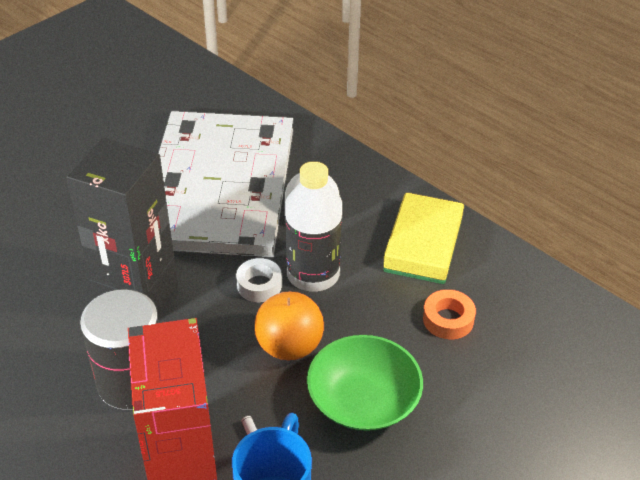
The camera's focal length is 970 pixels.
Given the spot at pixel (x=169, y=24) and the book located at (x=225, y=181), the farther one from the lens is the spot at pixel (x=169, y=24).
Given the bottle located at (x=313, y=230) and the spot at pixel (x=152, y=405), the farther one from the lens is the bottle located at (x=313, y=230).
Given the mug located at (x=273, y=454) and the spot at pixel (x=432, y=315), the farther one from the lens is the spot at pixel (x=432, y=315).
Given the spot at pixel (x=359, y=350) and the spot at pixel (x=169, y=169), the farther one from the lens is the spot at pixel (x=169, y=169).
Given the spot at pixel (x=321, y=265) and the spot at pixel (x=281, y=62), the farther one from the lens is the spot at pixel (x=281, y=62).
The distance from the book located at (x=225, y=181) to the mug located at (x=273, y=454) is 421 mm.
